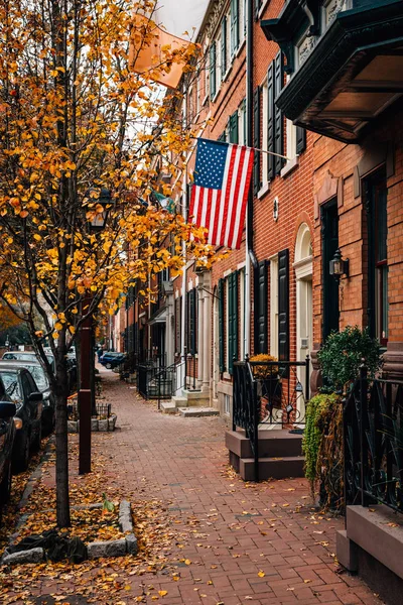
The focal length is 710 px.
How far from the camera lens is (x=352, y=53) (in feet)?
18.7

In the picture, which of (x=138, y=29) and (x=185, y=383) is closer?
(x=138, y=29)

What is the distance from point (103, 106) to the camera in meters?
7.59

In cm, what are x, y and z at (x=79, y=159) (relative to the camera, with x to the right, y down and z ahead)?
(-130, -151, 747)

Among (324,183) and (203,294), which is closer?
(324,183)

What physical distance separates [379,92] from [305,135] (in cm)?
445

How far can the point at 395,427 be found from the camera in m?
4.76

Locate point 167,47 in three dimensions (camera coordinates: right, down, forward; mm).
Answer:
(-346, -2609, 7238)

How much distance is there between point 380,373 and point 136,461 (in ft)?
17.6

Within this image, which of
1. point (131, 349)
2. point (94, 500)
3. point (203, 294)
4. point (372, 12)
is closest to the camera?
point (372, 12)

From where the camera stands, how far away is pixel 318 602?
493cm

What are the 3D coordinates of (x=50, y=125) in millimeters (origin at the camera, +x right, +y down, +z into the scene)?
(-1493, -1753, 6996)

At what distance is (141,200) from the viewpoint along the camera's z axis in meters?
7.52

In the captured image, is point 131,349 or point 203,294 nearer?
point 203,294

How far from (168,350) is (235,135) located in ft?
49.4

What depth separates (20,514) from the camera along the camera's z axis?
7570 mm

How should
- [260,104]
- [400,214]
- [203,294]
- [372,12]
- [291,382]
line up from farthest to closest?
[203,294] → [260,104] → [291,382] → [400,214] → [372,12]

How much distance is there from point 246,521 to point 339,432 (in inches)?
53.1

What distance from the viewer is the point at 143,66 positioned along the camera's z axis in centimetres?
742

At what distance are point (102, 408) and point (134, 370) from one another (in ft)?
71.4

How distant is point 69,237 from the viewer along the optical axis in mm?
6809

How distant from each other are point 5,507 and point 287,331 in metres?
5.60

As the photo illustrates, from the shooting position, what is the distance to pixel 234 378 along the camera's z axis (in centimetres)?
1036
